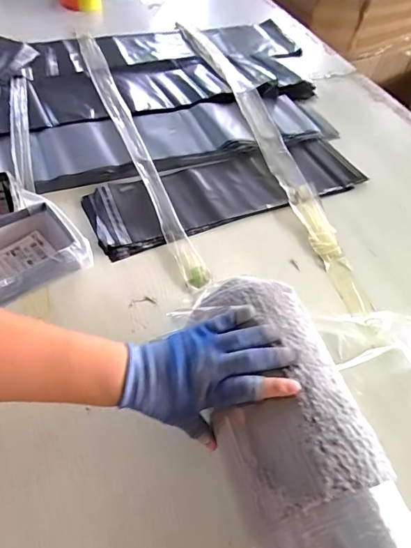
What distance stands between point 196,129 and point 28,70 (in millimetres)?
425

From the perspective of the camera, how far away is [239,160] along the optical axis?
808 millimetres

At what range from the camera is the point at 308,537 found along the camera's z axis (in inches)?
13.22

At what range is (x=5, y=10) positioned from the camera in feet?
3.82

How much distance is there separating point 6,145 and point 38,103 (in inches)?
5.25

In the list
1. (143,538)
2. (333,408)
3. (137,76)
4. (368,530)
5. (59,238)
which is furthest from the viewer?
(137,76)

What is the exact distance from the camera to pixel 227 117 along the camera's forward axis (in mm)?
857

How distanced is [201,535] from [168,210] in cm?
47.9

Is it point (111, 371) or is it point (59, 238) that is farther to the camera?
point (59, 238)

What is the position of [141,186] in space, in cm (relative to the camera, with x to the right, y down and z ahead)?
(-11.8, -16.2, 76.7)

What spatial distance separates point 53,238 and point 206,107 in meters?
0.44

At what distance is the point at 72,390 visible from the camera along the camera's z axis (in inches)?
14.62

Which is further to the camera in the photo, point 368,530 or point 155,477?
point 155,477

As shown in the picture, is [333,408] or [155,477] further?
[155,477]

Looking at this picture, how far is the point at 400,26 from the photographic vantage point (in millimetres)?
1529

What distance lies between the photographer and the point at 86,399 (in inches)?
15.00

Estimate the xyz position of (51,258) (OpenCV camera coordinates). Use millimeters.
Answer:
(-212, -22, 573)

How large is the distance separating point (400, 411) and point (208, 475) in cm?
26.4

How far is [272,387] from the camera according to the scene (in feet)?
1.28

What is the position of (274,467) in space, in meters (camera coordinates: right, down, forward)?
(0.061, 0.171, 0.368)

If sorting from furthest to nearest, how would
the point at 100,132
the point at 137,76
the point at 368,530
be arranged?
1. the point at 137,76
2. the point at 100,132
3. the point at 368,530

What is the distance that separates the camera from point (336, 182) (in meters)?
0.79

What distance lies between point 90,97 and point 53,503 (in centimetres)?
76.3
